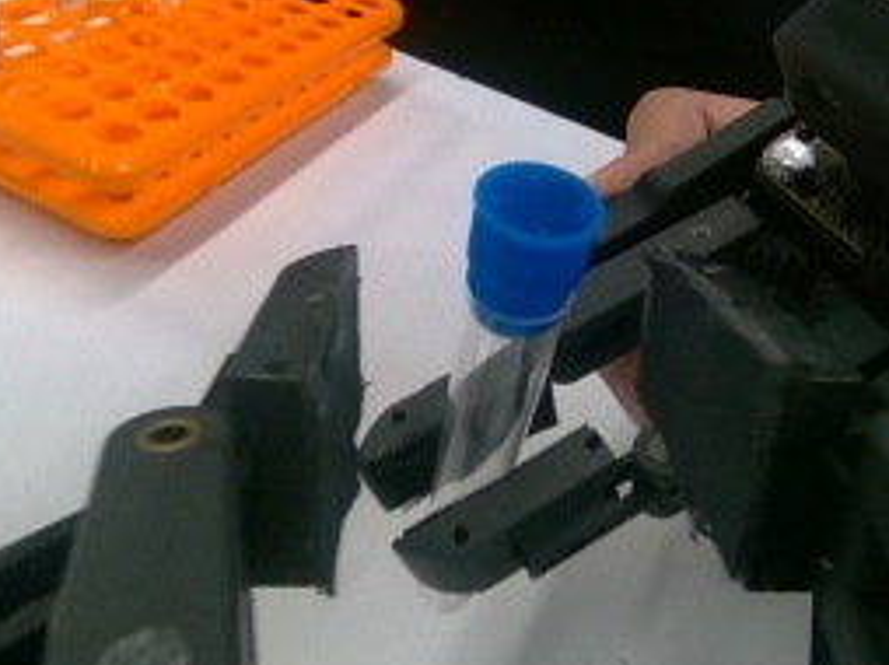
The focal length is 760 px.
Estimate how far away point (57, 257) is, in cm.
29.6
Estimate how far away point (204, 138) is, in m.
0.306
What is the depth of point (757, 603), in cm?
24.8
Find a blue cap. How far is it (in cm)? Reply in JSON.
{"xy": [537, 208], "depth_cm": 10.3}
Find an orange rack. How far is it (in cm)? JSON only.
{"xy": [134, 99], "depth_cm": 30.1}
